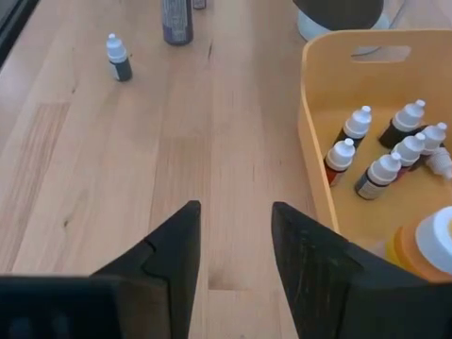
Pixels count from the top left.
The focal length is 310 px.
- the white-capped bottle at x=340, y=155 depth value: 21.3 cm.
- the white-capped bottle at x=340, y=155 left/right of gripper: Right.
